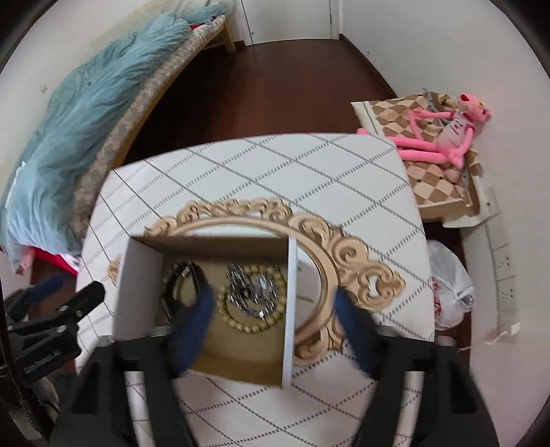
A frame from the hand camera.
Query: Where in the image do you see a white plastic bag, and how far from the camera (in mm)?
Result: 450,289, 409 mm
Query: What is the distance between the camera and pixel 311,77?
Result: ~1085 mm.
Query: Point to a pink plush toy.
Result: 443,134
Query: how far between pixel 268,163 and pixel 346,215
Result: ~128 mm.
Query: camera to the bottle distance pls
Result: I'd need a view that shows the bottle, and this one doesn't.
